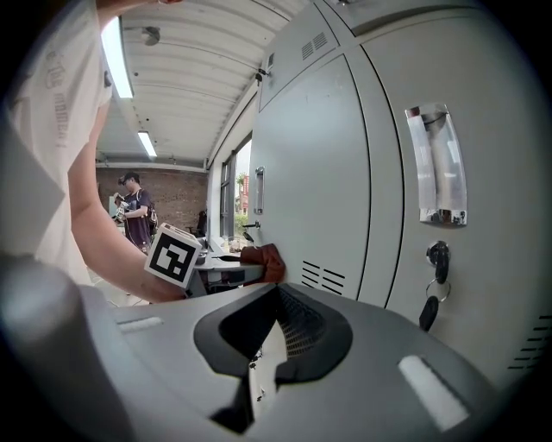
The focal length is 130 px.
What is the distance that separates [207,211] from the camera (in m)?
3.688

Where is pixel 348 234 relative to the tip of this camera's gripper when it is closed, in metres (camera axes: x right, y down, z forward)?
(0.083, -0.037, 0.026)

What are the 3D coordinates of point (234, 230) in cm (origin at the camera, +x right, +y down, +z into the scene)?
(-98.1, 24.8, 281.8)

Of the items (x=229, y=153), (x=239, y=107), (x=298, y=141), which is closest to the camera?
(x=298, y=141)

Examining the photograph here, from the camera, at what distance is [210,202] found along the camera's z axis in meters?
3.464

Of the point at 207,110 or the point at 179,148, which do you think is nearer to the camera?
the point at 207,110

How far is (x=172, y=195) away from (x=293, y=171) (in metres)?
4.711

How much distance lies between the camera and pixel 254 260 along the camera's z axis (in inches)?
9.22

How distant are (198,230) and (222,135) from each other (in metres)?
2.671

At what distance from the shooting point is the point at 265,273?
0.758 ft

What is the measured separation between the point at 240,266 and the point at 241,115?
236.2cm

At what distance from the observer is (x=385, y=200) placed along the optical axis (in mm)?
101

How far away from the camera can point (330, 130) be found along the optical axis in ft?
0.469

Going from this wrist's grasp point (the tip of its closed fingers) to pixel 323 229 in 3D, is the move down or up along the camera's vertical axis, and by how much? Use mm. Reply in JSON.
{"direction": "up", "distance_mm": 41}

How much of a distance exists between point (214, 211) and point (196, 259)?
12.120ft

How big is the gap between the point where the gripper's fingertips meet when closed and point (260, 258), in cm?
13.1

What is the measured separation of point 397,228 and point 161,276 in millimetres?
275

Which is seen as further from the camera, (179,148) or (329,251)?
(179,148)

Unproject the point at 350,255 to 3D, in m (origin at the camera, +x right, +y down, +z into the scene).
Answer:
(0.079, 0.039, 0.129)

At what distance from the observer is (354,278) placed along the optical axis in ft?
0.406

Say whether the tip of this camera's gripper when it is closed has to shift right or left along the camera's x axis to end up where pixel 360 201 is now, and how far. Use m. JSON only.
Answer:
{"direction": "right", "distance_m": 0.092}

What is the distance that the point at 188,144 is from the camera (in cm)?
264.4

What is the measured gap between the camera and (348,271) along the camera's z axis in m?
0.130

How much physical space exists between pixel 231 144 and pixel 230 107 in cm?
86.6

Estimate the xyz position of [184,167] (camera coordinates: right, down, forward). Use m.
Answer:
(-2.910, -1.607, 3.376)

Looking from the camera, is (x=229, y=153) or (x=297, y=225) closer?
(x=297, y=225)

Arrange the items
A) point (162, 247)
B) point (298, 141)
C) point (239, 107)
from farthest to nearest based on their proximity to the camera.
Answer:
point (239, 107) → point (298, 141) → point (162, 247)
